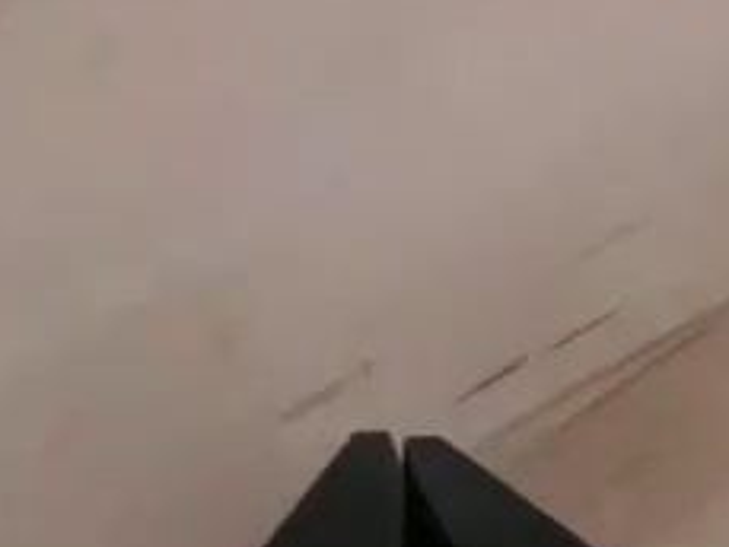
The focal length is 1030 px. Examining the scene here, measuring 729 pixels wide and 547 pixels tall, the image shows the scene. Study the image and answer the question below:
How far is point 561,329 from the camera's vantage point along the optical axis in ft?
0.451

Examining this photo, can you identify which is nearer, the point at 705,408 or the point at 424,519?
the point at 424,519

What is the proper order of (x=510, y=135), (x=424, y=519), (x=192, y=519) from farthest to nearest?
(x=510, y=135), (x=192, y=519), (x=424, y=519)

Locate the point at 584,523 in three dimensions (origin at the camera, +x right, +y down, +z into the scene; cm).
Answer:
(2.8, 3.2, 13.1)

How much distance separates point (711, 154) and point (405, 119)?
0.043 metres

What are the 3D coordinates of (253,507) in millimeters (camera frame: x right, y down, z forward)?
(-14, 29, 126)

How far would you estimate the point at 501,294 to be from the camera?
138 millimetres

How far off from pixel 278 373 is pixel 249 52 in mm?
45

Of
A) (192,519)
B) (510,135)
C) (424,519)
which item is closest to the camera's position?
(424,519)

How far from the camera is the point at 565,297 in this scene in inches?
5.47

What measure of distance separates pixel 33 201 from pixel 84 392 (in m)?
0.026

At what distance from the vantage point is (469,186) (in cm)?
14.1

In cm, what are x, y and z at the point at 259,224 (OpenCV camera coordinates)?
(-1.4, -0.6, 13.6)

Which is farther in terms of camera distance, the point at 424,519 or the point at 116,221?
the point at 116,221

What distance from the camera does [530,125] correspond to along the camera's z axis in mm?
145

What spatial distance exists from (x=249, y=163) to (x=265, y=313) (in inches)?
0.81

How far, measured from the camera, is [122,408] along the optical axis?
127 millimetres

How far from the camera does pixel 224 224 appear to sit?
13.5cm

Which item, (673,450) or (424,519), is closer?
(424,519)

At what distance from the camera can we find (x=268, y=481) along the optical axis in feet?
0.416

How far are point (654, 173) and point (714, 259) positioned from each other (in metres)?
0.014

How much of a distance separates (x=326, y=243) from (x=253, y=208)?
11 mm

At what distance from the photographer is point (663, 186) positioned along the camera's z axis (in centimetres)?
14.5
